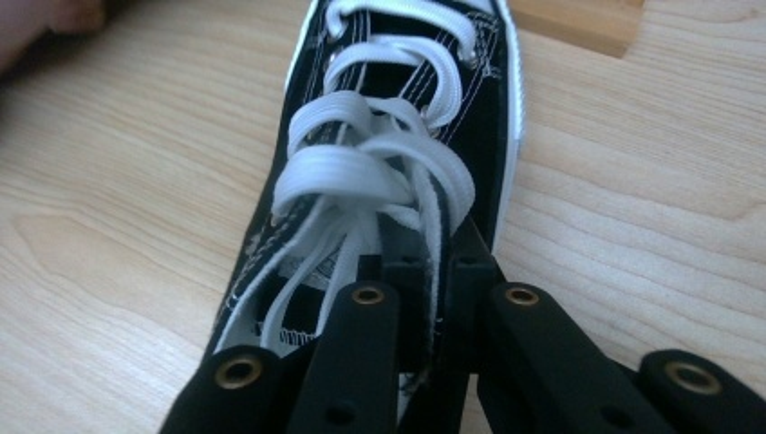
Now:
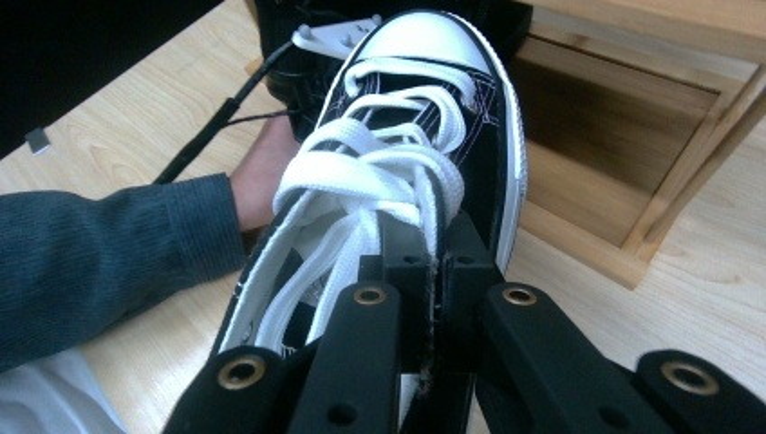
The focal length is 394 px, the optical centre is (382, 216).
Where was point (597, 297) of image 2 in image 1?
[575, 78]
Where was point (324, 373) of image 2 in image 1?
on the gripper
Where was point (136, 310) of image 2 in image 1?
out of view
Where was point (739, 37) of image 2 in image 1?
out of view
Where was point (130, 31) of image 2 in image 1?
out of view
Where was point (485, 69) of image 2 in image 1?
moved
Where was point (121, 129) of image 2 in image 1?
out of view
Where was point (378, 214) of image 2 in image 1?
moved
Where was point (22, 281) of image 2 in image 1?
out of view
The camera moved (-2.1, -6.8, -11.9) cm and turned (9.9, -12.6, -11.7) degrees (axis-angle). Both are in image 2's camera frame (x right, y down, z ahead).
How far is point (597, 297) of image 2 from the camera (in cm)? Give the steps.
Match in image 1: (575, 78)
Lens distortion: small
With the camera's turn undone = (575, 78) rotated by (-9.9, 12.6, 11.7) degrees = (708, 191)
Disparity in x = 708 − 597 = 111 px
Pixels from centre = 708 − 382 = 326 px
Depth = (focal length × move right − pixels from centre × move ahead) ÷ disparity = (394 × (-2.1) − 326 × (-11.9)) ÷ 111 = (-827.4 − (-3879.4)) ÷ 111 = 3052 ÷ 111 = 27.5 cm
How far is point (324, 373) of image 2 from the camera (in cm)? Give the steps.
Match in image 1: it moves with the camera, so can't triangulate
Depth by eye ≈ 5.5 cm
